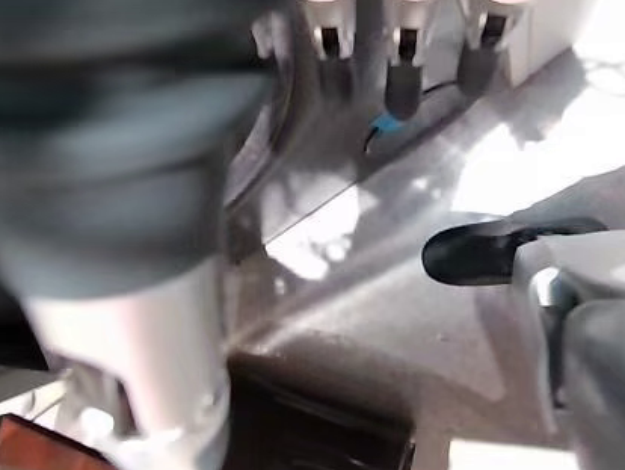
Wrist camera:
Input: What's the distance to the point at x=381, y=127 from the camera position?
[A] 9.8 in
[B] 21.4 in
Output: [B] 21.4 in
Input: how far the point at x=381, y=127 from the point at x=103, y=346
[A] 19.0 in
[B] 30.5 in
Output: [A] 19.0 in
Input: Estimate the distance between the camera and the point at x=177, y=384.
[A] 10.2 in
[B] 44.1 in
[C] 21.2 in
[D] 4.9 in
Output: [D] 4.9 in
Input: Compared with the point at x=514, y=209, is the point at x=68, y=185 farther from the camera?
[A] Yes
[B] No
Output: [B] No
Input: Give me the range from the camera to the point at x=609, y=67.
[A] 39.8 in
[B] 19.0 in
[C] 83.2 in
[D] 174.1 in
Output: [B] 19.0 in
Input: Can you tell how far the point at x=103, y=346 is from the camera?
[A] 4.0 in
[B] 7.3 in
Output: [A] 4.0 in
